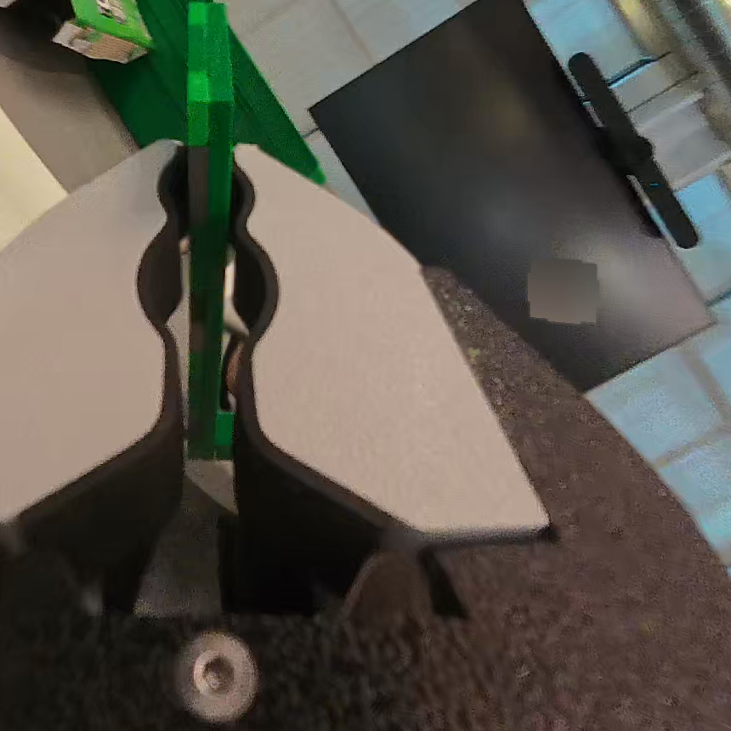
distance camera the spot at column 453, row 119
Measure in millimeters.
2875 millimeters

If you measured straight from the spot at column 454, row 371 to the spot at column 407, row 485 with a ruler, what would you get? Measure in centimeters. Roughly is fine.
2 centimeters

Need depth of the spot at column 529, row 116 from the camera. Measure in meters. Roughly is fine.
2.93 meters

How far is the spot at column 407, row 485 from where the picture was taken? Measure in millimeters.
74 millimeters

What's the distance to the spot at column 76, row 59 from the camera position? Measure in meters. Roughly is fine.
0.51 meters

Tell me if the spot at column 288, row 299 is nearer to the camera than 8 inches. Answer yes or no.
yes

